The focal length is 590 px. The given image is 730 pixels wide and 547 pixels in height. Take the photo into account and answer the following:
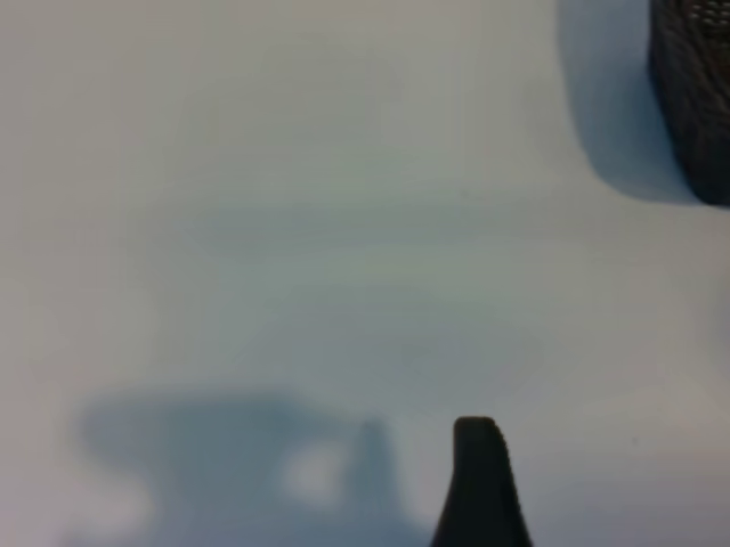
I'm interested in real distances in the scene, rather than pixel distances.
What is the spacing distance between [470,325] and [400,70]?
18.6cm

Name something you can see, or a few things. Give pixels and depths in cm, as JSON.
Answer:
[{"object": "basket", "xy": [695, 92], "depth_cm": 31.0}]

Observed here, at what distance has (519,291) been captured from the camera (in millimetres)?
330

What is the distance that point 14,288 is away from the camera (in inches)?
13.10

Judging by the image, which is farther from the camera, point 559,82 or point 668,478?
point 559,82

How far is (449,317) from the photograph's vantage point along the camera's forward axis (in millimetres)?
324

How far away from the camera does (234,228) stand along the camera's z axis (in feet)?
1.138

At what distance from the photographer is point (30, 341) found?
321 mm

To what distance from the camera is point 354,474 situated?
29.5cm

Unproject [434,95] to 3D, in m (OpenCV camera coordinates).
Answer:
(0.041, -0.108, 0.391)

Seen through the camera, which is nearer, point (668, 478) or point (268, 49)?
point (668, 478)

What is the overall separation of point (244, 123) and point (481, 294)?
0.609ft

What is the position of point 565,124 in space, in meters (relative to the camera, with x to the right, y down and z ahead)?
(0.125, -0.086, 0.382)

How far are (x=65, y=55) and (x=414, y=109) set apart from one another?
240 millimetres

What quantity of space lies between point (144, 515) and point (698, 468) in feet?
0.902

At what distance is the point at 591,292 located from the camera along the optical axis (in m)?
0.330

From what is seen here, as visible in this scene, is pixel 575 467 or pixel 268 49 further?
pixel 268 49

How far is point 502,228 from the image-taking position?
347 mm
